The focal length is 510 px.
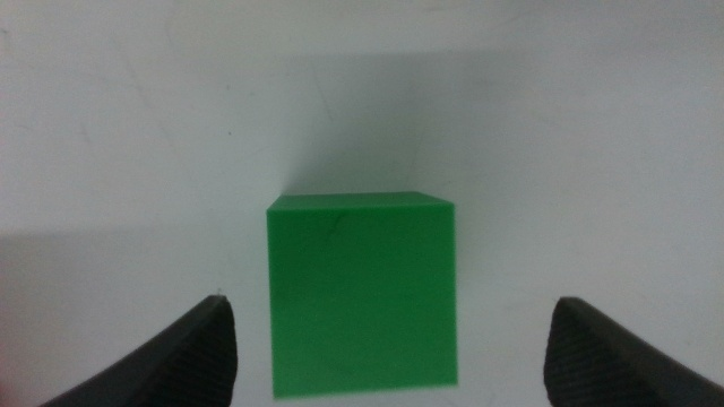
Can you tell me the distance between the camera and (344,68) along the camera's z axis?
0.17 meters

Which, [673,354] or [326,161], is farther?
[673,354]

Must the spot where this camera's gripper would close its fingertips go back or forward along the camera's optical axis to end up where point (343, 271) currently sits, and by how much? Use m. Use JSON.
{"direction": "forward", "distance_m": 0.018}

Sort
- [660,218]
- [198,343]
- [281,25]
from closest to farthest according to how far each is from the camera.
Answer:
1. [198,343]
2. [281,25]
3. [660,218]

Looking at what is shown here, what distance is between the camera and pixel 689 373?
0.08 meters

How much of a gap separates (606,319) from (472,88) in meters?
0.10

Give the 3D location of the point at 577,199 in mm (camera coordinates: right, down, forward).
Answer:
(78, -1, 187)

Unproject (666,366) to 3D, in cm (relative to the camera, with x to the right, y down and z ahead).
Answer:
(5.1, 2.7, 8.5)

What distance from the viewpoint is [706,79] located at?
0.19 meters

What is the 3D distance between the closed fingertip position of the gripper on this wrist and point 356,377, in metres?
0.03

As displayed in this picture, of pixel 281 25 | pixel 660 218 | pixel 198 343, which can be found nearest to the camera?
pixel 198 343

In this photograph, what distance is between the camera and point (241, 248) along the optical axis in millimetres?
176

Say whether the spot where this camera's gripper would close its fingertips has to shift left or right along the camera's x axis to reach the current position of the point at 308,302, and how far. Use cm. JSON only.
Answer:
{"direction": "left", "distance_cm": 2.1}

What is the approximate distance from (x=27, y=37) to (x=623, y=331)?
18.4cm

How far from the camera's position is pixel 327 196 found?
172 millimetres

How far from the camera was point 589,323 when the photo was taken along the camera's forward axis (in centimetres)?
10.1

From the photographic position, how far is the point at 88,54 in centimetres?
16.3

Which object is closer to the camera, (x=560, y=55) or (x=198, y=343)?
(x=198, y=343)

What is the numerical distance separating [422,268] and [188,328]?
6.8 cm

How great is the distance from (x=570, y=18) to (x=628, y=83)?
0.03 meters

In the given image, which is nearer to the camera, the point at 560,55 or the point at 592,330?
the point at 592,330

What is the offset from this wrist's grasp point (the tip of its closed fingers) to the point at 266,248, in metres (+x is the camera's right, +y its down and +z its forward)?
(-0.040, -0.016, 0.058)

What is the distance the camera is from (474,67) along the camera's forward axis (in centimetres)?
17.8

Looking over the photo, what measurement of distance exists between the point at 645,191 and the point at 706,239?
32mm

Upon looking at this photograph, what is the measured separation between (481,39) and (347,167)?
0.210ft

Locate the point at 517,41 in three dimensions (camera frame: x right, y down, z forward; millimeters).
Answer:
(54, -56, 179)

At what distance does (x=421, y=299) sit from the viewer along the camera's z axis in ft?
0.47
